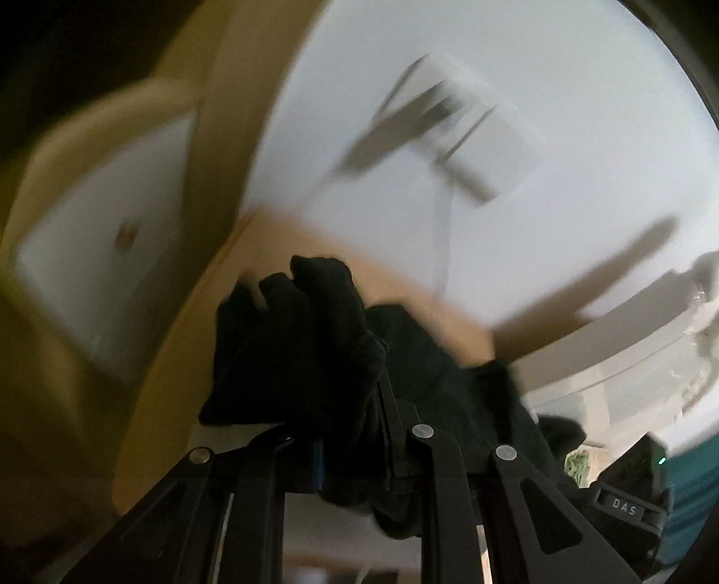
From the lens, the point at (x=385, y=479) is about 7cm away.
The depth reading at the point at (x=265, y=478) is 6cm.
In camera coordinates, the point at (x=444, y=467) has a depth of 6cm.
